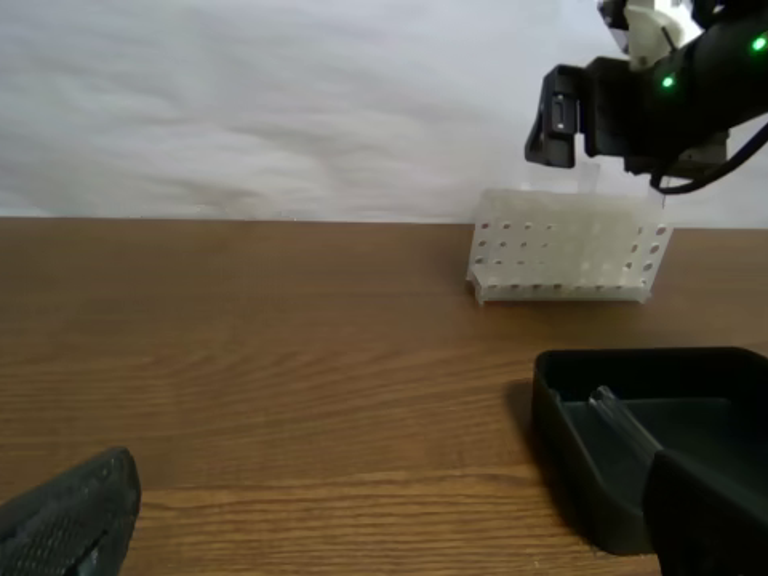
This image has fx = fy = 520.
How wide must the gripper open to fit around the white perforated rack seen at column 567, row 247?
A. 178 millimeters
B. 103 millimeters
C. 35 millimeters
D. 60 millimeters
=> B
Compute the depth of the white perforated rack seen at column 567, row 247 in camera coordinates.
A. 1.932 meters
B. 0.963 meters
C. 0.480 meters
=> C
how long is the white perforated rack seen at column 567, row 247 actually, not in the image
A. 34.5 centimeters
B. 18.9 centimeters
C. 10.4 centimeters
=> B
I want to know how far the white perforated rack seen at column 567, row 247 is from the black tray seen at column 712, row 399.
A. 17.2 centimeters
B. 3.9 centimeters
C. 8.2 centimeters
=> A
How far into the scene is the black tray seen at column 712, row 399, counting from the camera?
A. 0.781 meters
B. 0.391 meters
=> B
